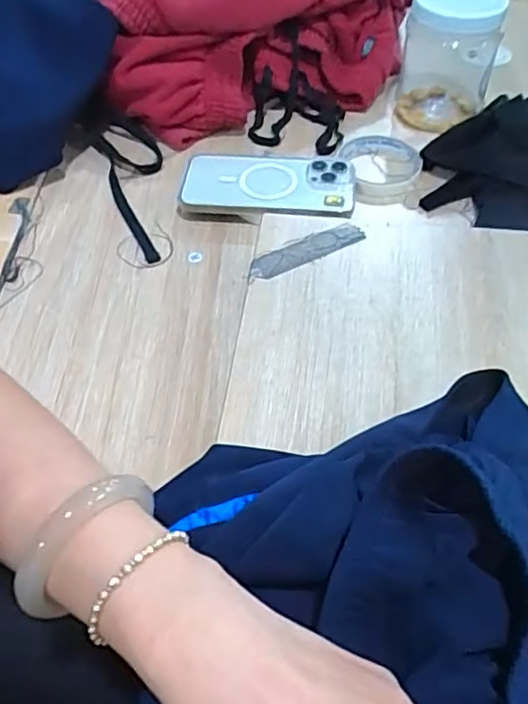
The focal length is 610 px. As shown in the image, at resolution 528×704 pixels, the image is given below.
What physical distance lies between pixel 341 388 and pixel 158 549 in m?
0.192

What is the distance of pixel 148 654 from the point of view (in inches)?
9.00

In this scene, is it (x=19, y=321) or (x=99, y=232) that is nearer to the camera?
(x=19, y=321)

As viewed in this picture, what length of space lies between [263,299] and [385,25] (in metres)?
0.400

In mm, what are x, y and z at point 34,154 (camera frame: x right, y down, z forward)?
(-214, -184, 573)

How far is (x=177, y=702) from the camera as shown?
0.225m

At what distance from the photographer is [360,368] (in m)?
0.415

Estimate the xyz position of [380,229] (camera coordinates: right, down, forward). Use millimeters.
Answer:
(97, -102, 505)

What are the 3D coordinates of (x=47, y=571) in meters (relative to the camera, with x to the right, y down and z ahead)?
(-0.091, 0.093, 0.263)

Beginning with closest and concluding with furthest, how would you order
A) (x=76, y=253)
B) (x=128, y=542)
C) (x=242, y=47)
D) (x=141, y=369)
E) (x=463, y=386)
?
(x=128, y=542)
(x=463, y=386)
(x=141, y=369)
(x=76, y=253)
(x=242, y=47)

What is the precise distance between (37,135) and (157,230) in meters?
0.137

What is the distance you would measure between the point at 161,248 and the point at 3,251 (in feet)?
0.451

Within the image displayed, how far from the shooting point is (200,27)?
61.2cm

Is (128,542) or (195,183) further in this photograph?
(195,183)

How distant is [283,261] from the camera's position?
1.571 ft

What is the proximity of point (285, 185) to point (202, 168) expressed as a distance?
86 millimetres

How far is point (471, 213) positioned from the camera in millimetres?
580

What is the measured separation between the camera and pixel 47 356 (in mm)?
480

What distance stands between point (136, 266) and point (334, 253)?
7.09 inches

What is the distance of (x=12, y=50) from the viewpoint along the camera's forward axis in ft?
1.838

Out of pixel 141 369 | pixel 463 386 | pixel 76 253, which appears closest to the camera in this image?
pixel 463 386

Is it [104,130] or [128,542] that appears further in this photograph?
[104,130]

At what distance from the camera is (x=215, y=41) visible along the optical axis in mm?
623
